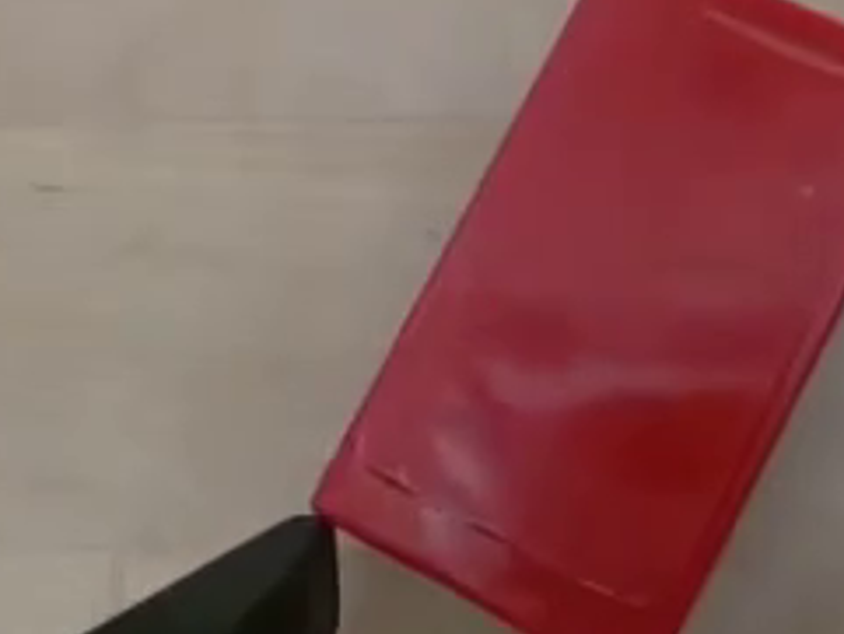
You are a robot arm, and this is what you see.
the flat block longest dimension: 2 inches
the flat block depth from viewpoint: 3 inches
